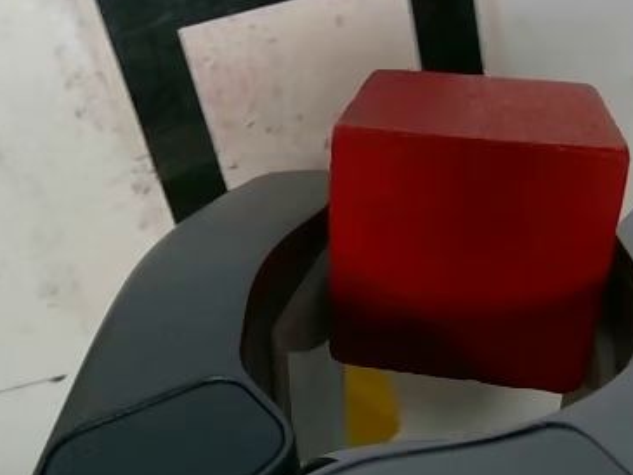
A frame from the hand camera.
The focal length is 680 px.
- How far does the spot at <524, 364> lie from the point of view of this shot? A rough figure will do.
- 100 millimetres.
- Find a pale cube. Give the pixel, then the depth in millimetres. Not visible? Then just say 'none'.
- none
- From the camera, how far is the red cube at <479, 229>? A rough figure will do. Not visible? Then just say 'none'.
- 95 millimetres.
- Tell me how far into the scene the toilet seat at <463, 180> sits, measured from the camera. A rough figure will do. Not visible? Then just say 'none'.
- none
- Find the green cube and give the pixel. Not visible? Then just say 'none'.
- none
